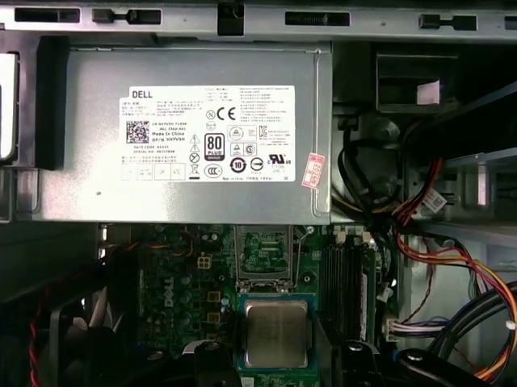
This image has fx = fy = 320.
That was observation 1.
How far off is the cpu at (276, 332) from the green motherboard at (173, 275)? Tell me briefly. That's roughly 15.4 cm.
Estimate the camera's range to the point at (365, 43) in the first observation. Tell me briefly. Close to 13.8 cm.
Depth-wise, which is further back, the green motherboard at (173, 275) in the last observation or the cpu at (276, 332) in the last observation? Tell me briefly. The green motherboard, by depth.
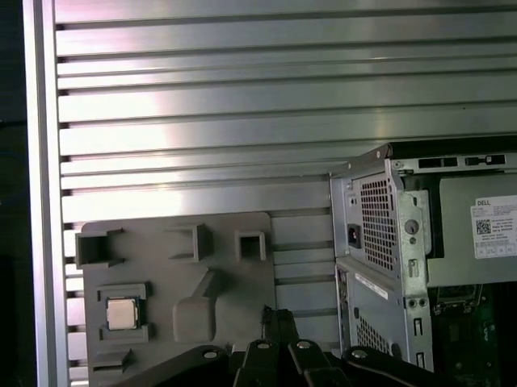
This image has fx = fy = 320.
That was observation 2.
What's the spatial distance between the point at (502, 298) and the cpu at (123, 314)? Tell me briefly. The distance is about 43.1 cm.
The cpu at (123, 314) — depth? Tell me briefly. The cpu at (123, 314) sits about 35.1 cm away.
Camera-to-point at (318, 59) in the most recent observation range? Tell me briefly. 38.7 cm from the camera.
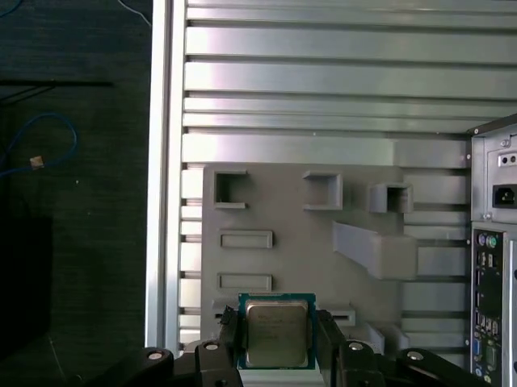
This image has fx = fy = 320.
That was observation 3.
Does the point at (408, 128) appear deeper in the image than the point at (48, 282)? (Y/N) N
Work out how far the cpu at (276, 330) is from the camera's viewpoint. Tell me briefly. Its depth is about 14.8 cm.
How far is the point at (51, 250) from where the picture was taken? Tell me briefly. It's 119.0 cm away.
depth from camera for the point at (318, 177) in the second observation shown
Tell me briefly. 38.2 cm or so.
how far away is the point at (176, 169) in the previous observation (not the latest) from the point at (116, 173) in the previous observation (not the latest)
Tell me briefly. Roughly 7.4 cm in a straight line.
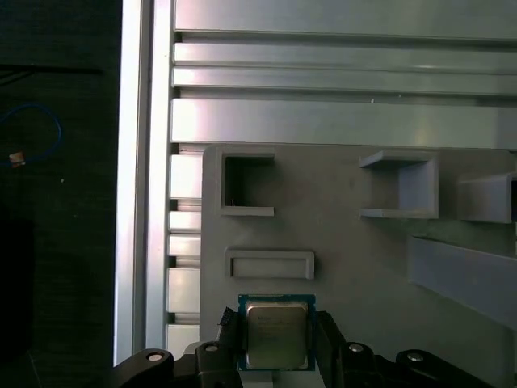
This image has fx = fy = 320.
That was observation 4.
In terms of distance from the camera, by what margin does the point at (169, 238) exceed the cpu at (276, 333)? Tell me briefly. Something like 7.9 cm.
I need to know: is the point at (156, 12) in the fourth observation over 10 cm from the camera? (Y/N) Y
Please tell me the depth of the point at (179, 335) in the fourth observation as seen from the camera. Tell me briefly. 22.3 cm from the camera.
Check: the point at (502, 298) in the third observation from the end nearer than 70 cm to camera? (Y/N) Y
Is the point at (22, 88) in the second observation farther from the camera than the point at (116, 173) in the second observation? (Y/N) Y
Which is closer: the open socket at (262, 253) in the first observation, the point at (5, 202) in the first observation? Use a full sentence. The point at (5, 202) in the first observation is the nearer one.
